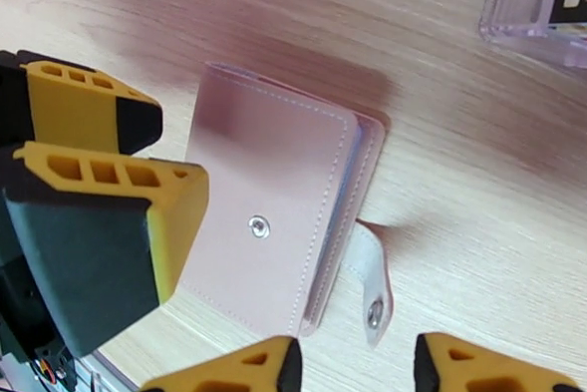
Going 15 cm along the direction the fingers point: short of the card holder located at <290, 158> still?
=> no
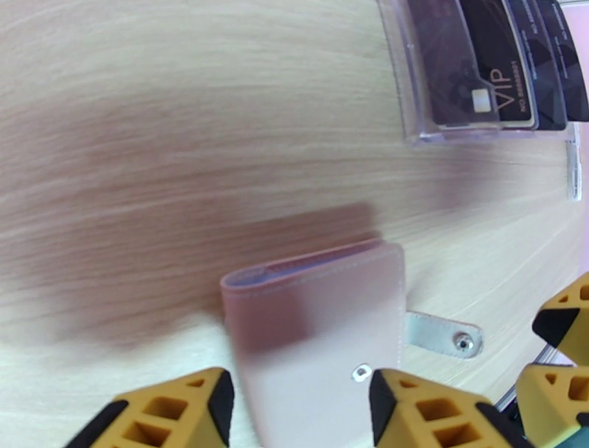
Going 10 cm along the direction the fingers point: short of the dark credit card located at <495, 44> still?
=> no
